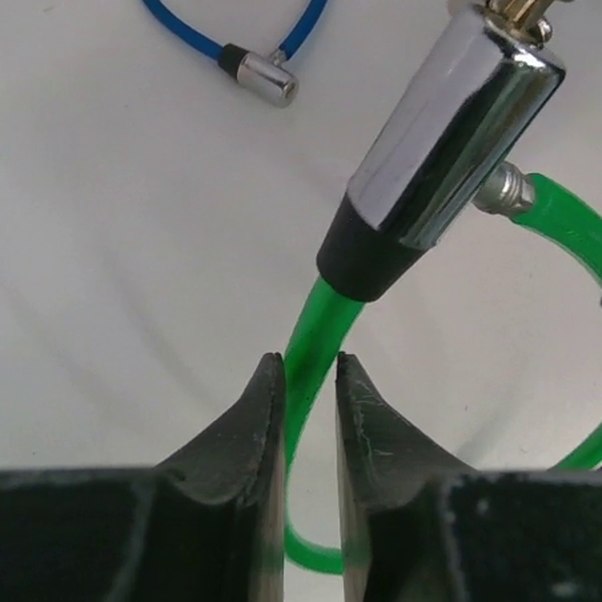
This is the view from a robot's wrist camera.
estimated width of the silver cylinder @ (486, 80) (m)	0.019
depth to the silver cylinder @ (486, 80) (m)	0.085
